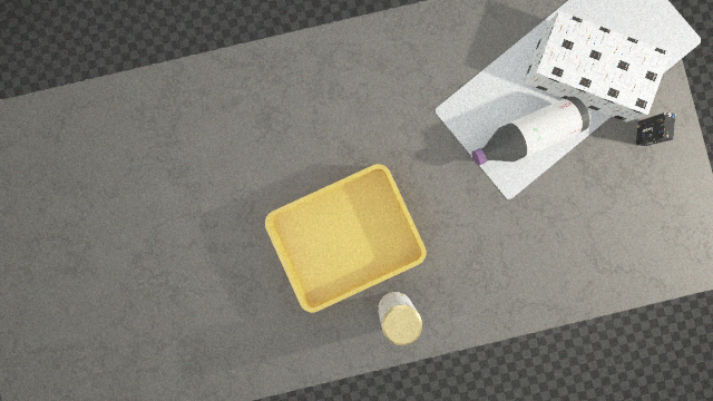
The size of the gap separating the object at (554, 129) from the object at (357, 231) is 6.1 in.
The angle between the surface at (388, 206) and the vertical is 90 deg.
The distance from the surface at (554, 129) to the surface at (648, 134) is 7.7 in.
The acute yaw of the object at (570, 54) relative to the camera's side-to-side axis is 21 deg.
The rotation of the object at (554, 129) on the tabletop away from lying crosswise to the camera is 24 deg.
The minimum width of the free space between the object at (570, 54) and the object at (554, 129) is 0.4 in.
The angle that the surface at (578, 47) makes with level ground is 0 deg.
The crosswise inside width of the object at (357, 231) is 7.2 in.
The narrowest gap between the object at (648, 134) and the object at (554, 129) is 4.8 in.
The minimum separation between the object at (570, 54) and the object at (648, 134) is 0.8 in.
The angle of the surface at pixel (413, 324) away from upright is 88 deg.
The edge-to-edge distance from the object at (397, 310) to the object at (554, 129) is 11.0 in.
